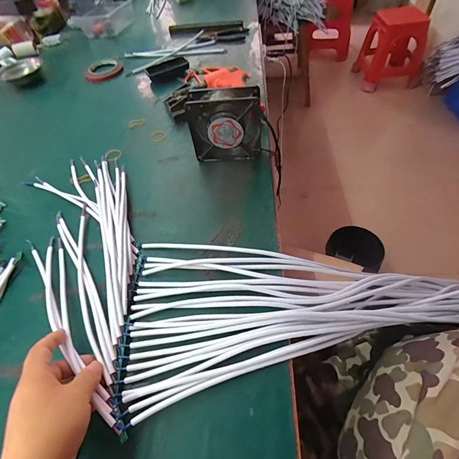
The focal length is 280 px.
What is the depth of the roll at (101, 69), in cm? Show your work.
Edge pixels: (84, 76), (123, 65)
Physical span ≈ 11.6 cm
Span in pixels = √((123 - 84)² + (76 - 65)²) = 41 px
Distance = focal length · physical span / span in pixels = 280 · 11.6 / 41 = 79.2 cm
